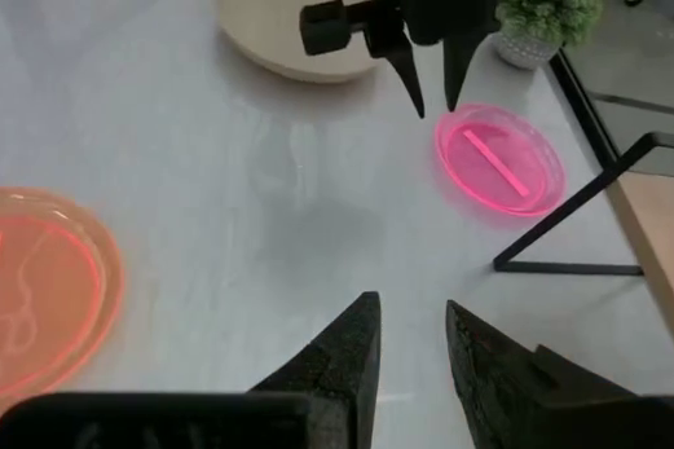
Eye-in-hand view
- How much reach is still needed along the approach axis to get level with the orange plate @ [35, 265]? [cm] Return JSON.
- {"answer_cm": 15.7}
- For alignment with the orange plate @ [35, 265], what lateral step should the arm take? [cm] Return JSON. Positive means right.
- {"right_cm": -23.3}
